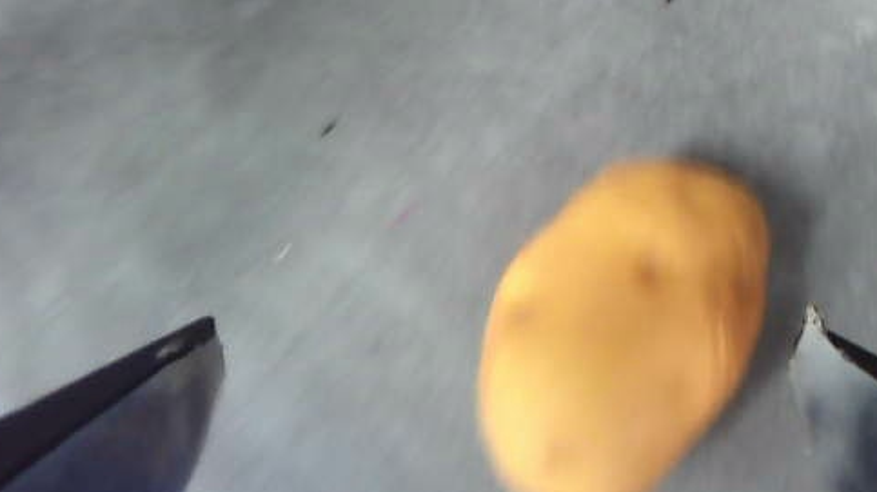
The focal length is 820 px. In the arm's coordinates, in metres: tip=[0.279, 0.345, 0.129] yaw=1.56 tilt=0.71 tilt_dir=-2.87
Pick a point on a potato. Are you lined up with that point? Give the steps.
Potato: pixel (623, 334)
Going straight down, the gripper lands at: (566, 369)
Gap right in the picture ≈ 0.014 m
Gap up in the picture ≈ 0.007 m
Picture right, in the arm's axes = (cos(yaw), sin(yaw)) = (cos(1.56), sin(1.56)) = (0.011, 1.000)
Picture up, in the arm's axes = (-sin(yaw), cos(yaw)) = (-1.000, 0.011)
Move = gap right × picture right + gap up × picture up = 0.014 × (0.011, 1.000) + 0.007 × (-1.000, 0.011) = (-0.007, 0.014) m
Target = tip + move = (0.279, 0.345) + (-0.007, 0.014) = (0.272, 0.359) m
Length of the move = √((-0.007)² + 0.014²) = 0.016 m
Lined up (within 0.02 m)? 0.016 < 0.02, so yes
